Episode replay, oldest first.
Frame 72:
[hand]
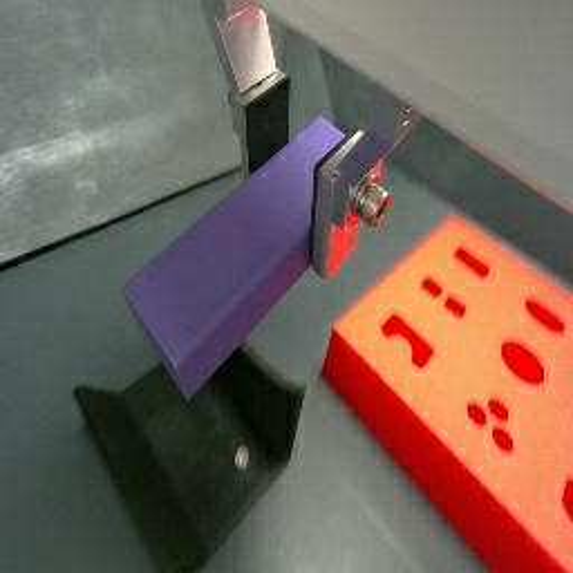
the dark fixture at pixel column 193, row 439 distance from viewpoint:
26.5 centimetres.
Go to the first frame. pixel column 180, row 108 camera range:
46.2 centimetres.
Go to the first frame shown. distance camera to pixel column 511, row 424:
25.8 centimetres.
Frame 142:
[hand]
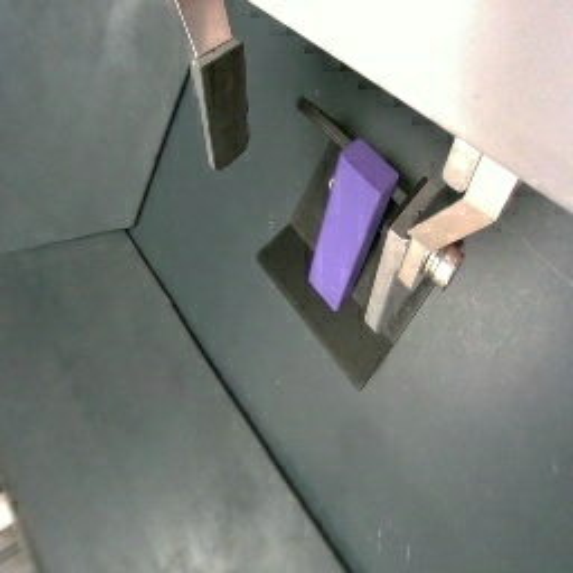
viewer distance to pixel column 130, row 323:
39.5 centimetres.
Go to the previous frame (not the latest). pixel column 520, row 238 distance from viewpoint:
48.3 centimetres.
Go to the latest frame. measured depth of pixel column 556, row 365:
23.0 centimetres.
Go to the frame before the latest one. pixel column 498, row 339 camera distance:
30.9 centimetres.
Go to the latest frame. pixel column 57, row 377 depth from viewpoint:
37.1 centimetres.
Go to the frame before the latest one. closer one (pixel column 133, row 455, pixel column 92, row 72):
Pixel column 133, row 455.
